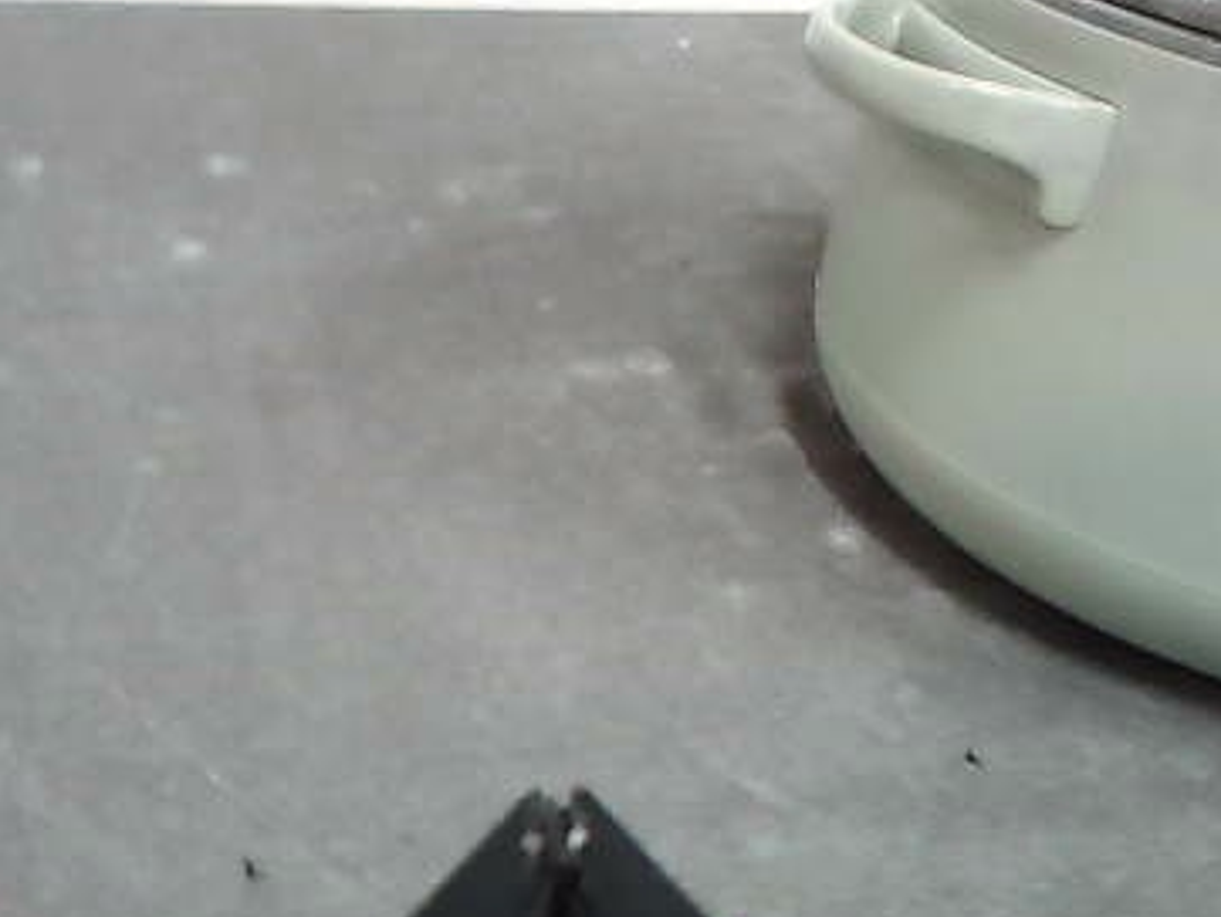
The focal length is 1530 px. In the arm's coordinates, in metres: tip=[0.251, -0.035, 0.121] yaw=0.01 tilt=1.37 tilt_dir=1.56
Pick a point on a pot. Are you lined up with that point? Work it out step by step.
Pot: at (1209, 326)
Going straight down, the gripper lands: below the image
Gap right in the image ≈ 0.123 m
Gap up in the image ≈ 0.164 m
Image right, in the arm's axes = (cos(yaw), sin(yaw)) = (cos(0.01), sin(0.01)) = (1.000, 0.010)
Image up, in the arm's axes = (-sin(yaw), cos(yaw)) = (-0.010, 1.000)
Move = gap right × image right + gap up × image up = 0.123 × (1.000, 0.010) + 0.164 × (-0.010, 1.000) = (0.121, 0.165) m
Target = tip + move = (0.251, -0.035) + (0.121, 0.165) = (0.372, 0.130) m
Length of the move = √(0.121² + 0.165²) = 0.205 m
Lined up (within 0.02 m)? 0.205 ≥ 0.02, so no
